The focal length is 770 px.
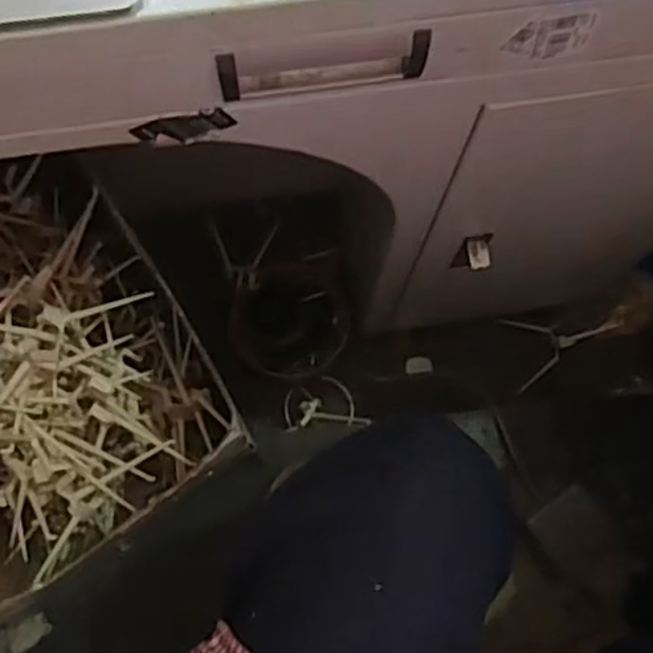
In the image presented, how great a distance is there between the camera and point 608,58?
1.450 ft

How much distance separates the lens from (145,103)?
416 mm

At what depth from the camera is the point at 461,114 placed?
0.484 m

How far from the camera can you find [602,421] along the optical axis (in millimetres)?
1012

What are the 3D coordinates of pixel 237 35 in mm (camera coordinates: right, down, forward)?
(-43, -138, 370)

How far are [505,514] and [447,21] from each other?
0.295m

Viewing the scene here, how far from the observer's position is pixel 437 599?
1.482 feet

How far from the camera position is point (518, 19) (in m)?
0.395

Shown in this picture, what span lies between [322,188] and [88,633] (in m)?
0.573

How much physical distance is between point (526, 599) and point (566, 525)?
94mm

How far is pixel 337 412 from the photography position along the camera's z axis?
1027 millimetres

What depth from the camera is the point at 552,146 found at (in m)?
0.547

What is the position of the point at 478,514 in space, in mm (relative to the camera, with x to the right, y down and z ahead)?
(93, 117, 474)

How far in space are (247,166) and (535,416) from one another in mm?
453

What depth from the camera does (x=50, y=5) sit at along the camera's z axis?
0.340m

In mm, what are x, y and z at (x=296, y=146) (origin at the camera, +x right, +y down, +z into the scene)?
(-20, -109, 475)
